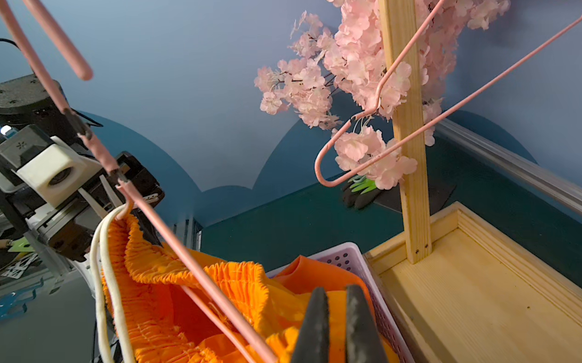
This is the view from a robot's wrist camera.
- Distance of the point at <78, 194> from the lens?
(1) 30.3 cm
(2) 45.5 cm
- (1) 30.3 cm
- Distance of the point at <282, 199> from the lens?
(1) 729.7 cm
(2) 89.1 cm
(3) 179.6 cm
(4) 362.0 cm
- (2) 89.1 cm
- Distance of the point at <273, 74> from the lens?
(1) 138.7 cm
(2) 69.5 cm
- (2) 69.5 cm
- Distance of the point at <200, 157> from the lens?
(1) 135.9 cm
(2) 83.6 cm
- (2) 83.6 cm
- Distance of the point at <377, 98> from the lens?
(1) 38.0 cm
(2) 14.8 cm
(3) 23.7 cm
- (1) 38.0 cm
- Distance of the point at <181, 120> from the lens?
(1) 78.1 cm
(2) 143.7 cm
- (1) 78.1 cm
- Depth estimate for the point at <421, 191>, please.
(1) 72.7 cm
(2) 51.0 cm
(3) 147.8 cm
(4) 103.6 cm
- (2) 51.0 cm
